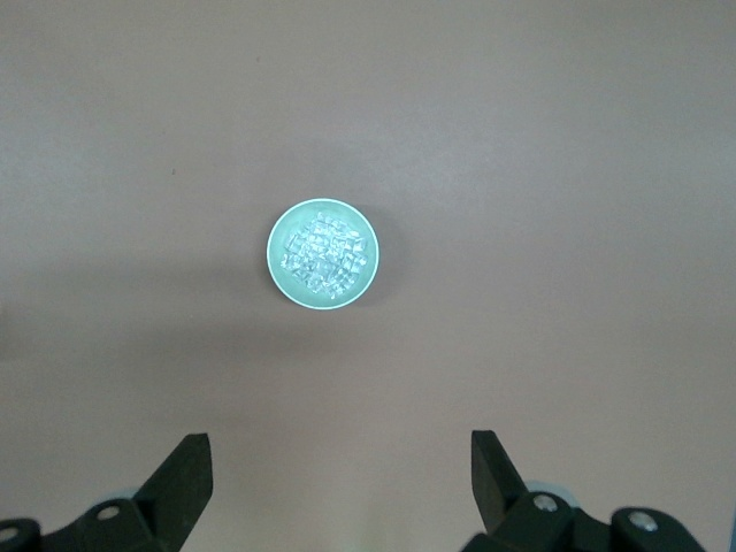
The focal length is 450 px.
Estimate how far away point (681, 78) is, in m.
0.58
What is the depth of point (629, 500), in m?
0.67
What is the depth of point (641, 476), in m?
0.67
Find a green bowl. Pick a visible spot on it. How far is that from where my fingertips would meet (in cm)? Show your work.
Where the fingertips would meet: at (341, 439), depth ≈ 16.4 cm
Green bowl: at (303, 213), depth ≈ 55.3 cm
Forward = object depth − fingertip depth = 55.3 − 16.4 = 38.9 cm
Right of the fingertips ≈ -7.3 cm
Down from the fingertips ≈ -14.0 cm
Straight-line distance = √(forward² + right² + down²) = √(38.9² + (-7.3)² + (-14.0)²) = 42.0 cm
